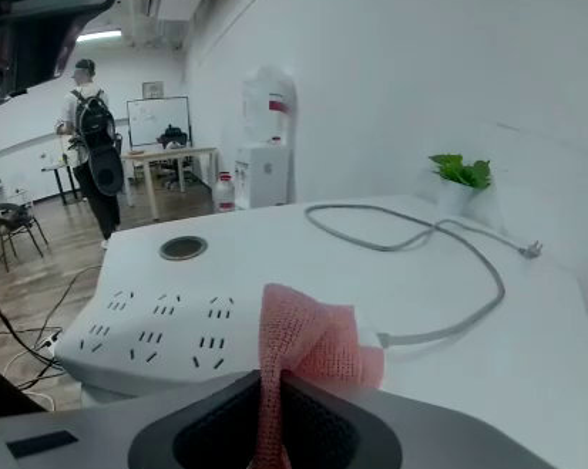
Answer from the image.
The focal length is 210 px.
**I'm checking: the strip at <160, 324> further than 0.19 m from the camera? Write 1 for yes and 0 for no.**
0

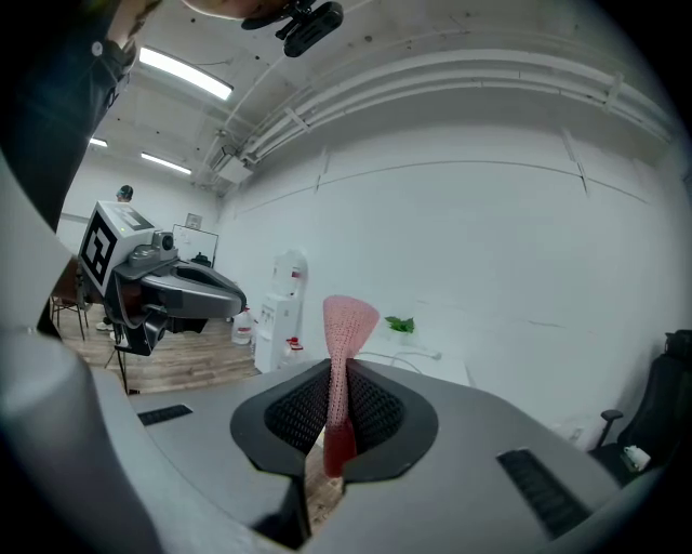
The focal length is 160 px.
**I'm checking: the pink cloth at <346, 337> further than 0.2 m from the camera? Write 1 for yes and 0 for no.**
0

